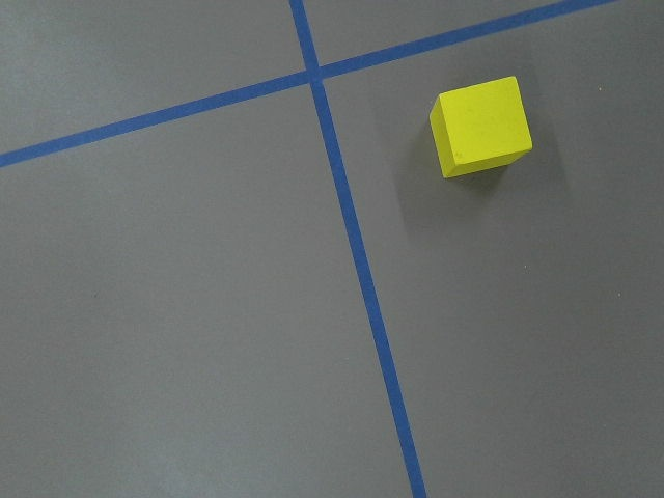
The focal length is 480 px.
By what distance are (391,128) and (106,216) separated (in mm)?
232

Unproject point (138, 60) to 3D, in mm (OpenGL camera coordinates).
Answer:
(-152, 149, -377)

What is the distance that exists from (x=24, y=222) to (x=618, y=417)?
480 millimetres

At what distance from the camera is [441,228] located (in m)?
0.362

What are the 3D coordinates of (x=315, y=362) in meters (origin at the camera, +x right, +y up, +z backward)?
(-0.012, -0.085, -0.368)

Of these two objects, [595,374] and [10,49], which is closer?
[595,374]

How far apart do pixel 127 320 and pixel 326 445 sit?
183mm

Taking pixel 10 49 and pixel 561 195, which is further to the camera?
pixel 10 49

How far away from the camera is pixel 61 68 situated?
38.1 centimetres

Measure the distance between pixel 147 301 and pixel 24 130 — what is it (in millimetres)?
170

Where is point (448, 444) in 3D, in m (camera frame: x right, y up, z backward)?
(0.088, -0.146, -0.362)

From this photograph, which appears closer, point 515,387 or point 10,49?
point 515,387

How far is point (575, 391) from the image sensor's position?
1.169 ft

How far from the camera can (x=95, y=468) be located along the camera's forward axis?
1.241 ft

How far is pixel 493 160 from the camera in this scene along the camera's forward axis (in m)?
0.320

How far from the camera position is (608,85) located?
0.355 meters

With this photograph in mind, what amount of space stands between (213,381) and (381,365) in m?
0.130

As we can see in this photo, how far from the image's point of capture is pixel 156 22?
14.82 inches

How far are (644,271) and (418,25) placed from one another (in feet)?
0.815

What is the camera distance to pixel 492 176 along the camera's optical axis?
36.0cm

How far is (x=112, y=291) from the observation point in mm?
378
